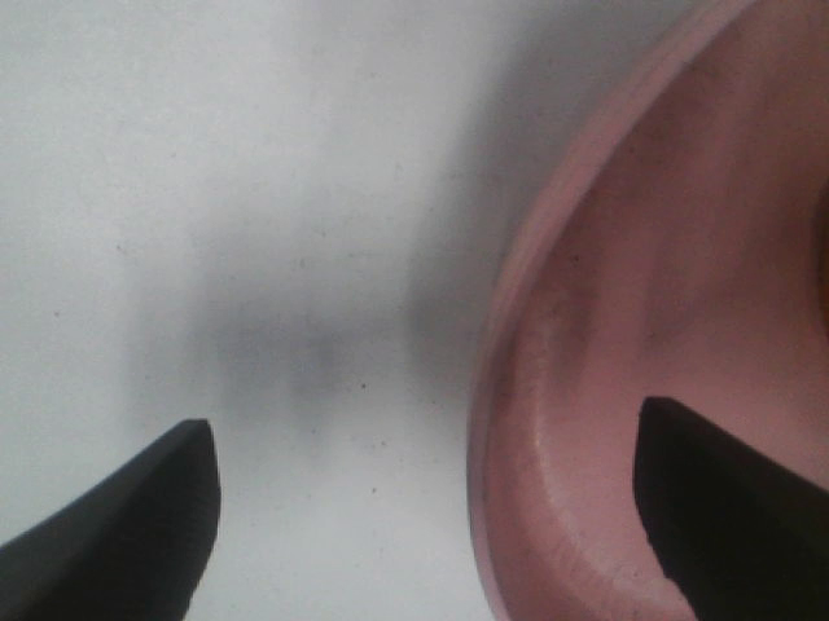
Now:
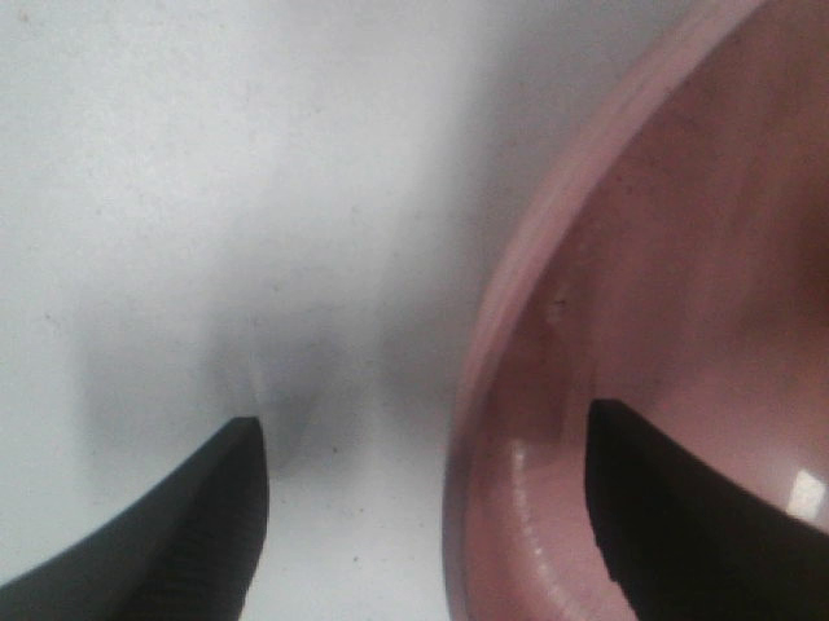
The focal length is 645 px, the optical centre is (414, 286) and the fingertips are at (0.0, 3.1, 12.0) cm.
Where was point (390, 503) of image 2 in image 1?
[410, 439]
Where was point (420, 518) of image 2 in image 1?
[436, 454]
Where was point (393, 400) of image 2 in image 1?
[417, 344]
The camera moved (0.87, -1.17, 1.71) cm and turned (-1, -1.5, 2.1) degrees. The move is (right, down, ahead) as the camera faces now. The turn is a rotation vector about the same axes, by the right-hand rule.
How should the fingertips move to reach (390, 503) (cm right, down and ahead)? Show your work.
Match in image 1: (410, 439)
Lens distortion: small
With the camera's turn undone = (410, 439) rotated by (1, 1.5, -2.1) degrees = (432, 427)
Disparity in y = 427 - 503 = -76 px
Pixels from centre = 427 - 286 = 141 px
Depth = (focal length * move down - pixels from centre * move ahead) / disparity = (645 * (-1.17) - 141 * 1.71) / (-76) = (-754.65 - 241.11) / (-76) = -995.76 / (-76) = 13.1 cm
Right of the camera = (x - centre x) * depth / focal length = (390 - 414) * 13.1 / 645 = -0.5 cm
Down from the camera = (y - centre y) * depth / focal length = (503 - 286) * 13.1 / 645 = 4.4 cm
From the fingertips = (right, down, depth) - fingertips = (-0.5, 4.4, 13.1) - (0.0, 3.1, 12.0) = (-0.5, 1.3, 1.1) cm
Between the fingers? maybe
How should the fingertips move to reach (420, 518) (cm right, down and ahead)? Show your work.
Match in image 1: (436, 454)
Lens distortion: small
With the camera's turn undone = (436, 454) rotated by (1, 1.5, -2.1) degrees = (459, 441)
Disparity in y = 441 - 518 = -77 px
Pixels from centre = 441 - 286 = 155 px
Depth = (focal length * move down - pixels from centre * move ahead) / disparity = (645 * (-1.17) - 155 * 1.71) / (-77) = (-754.65 - 265.05) / (-77) = -1019.7 / (-77) = 13.2 cm
Right of the camera = (x - centre x) * depth / focal length = (420 - 414) * 13.2 / 645 = 0.1 cm
Down from the camera = (y - centre y) * depth / focal length = (518 - 286) * 13.2 / 645 = 4.7 cm
From the fingertips = (right, down, depth) - fingertips = (0.1, 4.7, 13.2) - (0.0, 3.1, 12.0) = (0.1, 1.6, 1.2) cm
Between the fingers? no
